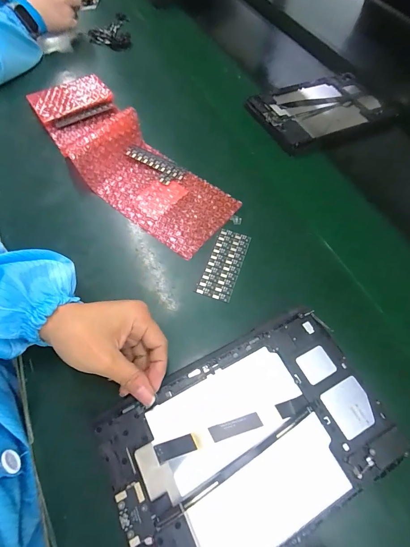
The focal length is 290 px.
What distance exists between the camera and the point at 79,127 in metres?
0.458

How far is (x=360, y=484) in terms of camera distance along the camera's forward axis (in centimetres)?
23.6

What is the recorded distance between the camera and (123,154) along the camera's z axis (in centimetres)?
42.6

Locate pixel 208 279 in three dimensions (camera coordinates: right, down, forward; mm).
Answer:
(5, 7, 348)

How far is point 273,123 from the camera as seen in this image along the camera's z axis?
18.69 inches

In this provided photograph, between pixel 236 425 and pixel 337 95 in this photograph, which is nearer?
pixel 236 425

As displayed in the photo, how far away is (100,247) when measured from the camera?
37.4cm

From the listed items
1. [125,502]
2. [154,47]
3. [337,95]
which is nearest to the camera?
[125,502]

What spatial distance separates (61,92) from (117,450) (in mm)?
516

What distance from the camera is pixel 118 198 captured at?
15.84 inches

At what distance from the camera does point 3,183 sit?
1.332 ft

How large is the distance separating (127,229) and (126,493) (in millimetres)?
281

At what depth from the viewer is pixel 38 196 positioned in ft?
1.329

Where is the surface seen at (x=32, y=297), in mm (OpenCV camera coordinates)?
(-141, 20, 236)

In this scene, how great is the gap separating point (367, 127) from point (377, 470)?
0.508 metres

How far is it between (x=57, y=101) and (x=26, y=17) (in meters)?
0.207

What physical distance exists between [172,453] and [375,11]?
3.727 feet

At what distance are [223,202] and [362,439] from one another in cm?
30.6

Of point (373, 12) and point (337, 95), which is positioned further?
point (373, 12)

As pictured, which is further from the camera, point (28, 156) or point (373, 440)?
point (28, 156)

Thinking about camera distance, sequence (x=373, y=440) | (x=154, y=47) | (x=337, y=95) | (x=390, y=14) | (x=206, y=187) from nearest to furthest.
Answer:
(x=373, y=440), (x=206, y=187), (x=337, y=95), (x=154, y=47), (x=390, y=14)

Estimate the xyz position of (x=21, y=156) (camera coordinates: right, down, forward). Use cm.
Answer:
(-27.4, -17.5, 43.3)

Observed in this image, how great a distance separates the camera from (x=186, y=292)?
34.2 centimetres
